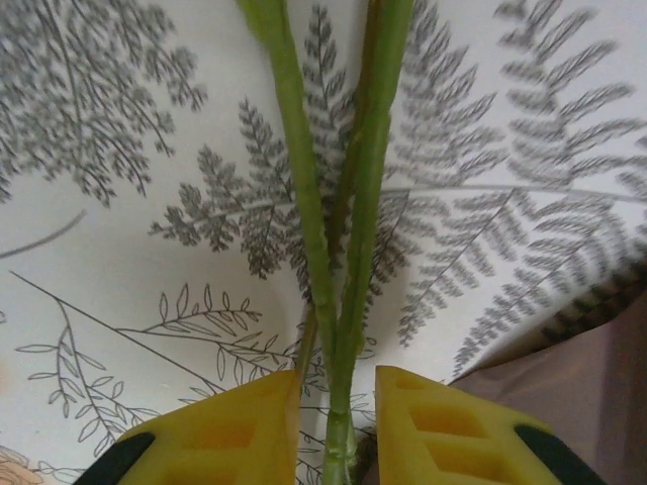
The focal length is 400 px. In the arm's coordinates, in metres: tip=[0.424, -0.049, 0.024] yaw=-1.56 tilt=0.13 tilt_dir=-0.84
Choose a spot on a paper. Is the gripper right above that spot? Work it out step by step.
Paper: at (596, 384)
Where the gripper would land: (332, 374)
Error right in the image ≈ 0.067 m
Error up in the image ≈ -0.005 m
Image right, in the arm's axes = (cos(yaw), sin(yaw)) = (cos(-1.56), sin(-1.56)) = (0.011, -1.000)
Image up, in the arm's axes = (-sin(yaw), cos(yaw)) = (1.000, 0.011)
Move = error right × image right + error up × image up = 0.067 × (0.011, -1.000) + (-0.005) × (1.000, 0.011) = (-0.004, -0.067) m
Target = tip + move = (0.424, -0.049) + (-0.004, -0.067) = (0.420, -0.116) m
Length of the move = √((-0.004)² + (-0.067)²) = 0.067 m
Lined up (within 0.02 m)? 0.067 ≥ 0.02, so no
